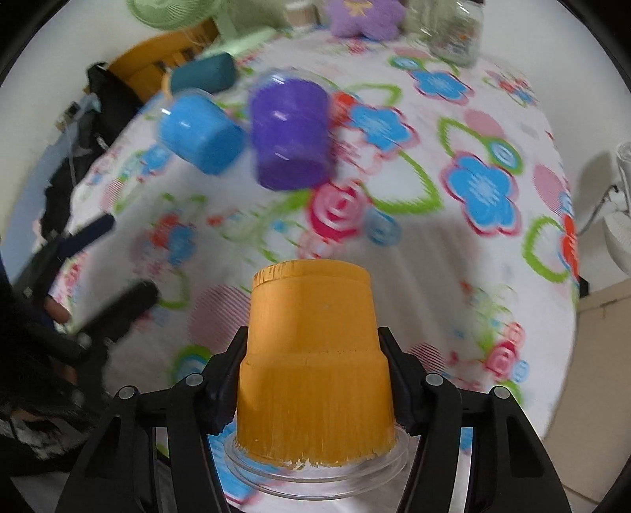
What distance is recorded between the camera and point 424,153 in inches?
7.03

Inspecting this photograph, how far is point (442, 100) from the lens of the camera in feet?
0.647

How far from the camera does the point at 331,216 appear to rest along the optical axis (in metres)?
0.175

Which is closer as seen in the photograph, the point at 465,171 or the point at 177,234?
the point at 465,171

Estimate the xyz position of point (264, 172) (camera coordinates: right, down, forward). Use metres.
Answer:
(-0.034, -0.067, 0.155)

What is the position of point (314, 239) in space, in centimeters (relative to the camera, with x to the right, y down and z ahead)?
(0.0, -2.2, 17.2)

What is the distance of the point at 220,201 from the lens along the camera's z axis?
0.199 meters

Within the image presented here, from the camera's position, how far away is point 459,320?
0.138m

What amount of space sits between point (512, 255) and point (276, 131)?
0.196m

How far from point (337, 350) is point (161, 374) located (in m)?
0.172

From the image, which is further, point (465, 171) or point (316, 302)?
point (465, 171)

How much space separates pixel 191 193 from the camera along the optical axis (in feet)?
0.689

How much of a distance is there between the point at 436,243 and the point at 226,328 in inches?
6.38

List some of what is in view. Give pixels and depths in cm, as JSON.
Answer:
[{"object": "flowered tablecloth", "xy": [454, 245], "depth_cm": 15.3}, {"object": "orange cup", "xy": [314, 355], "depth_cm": 7.4}]

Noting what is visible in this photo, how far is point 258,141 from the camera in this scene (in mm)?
148

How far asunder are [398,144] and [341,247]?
0.365ft

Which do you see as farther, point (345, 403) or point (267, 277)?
point (267, 277)

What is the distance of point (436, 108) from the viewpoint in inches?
7.64
